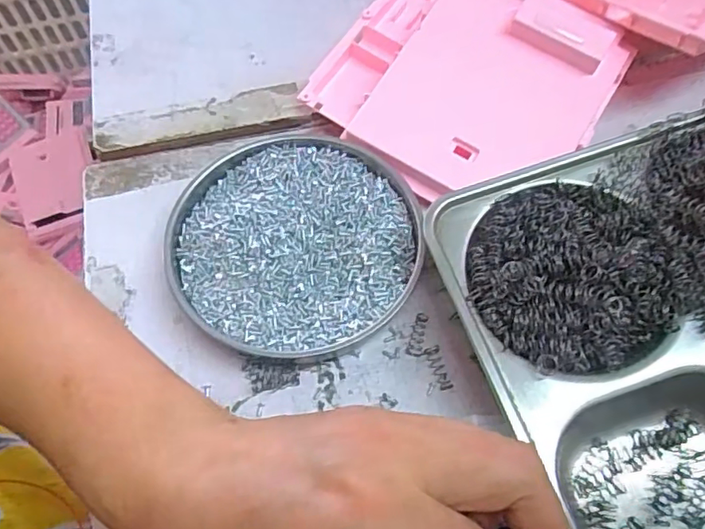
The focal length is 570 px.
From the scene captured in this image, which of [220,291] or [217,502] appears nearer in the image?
[217,502]

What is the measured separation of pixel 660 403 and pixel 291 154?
0.232m

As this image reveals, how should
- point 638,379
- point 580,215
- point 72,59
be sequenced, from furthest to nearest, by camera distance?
point 72,59
point 580,215
point 638,379

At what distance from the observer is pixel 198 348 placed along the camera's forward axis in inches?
12.00

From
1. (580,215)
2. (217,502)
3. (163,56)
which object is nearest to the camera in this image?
(217,502)

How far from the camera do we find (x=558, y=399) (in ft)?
0.816

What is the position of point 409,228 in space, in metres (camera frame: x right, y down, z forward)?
(0.031, -0.020, 0.318)

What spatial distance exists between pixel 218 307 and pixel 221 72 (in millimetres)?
181

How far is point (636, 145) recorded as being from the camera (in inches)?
11.49

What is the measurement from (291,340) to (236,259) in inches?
2.14

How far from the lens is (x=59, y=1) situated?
1115 millimetres

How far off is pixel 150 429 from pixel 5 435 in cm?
20.7

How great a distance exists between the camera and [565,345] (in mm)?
253

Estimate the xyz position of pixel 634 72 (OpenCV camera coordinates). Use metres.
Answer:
(0.193, -0.131, 0.394)

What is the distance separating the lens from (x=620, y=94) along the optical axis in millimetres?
389

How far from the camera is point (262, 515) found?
168mm

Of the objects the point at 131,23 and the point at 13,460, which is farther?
the point at 131,23

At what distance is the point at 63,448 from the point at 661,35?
364 mm

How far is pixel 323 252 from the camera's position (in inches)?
12.46

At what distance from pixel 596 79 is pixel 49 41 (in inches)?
47.23

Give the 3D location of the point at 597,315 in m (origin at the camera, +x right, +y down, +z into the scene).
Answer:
(0.108, 0.023, 0.253)

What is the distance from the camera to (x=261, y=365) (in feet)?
0.973

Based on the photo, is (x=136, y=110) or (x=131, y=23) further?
(x=131, y=23)
